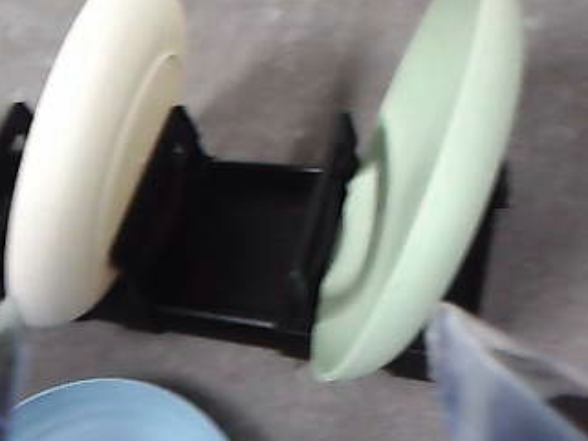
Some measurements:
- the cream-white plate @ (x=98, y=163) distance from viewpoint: 35.0 centimetres.
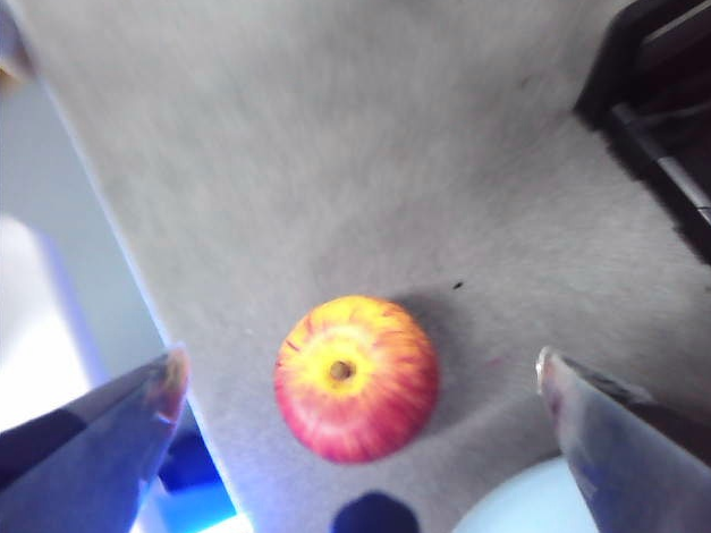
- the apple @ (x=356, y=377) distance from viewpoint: 20.0 centimetres.
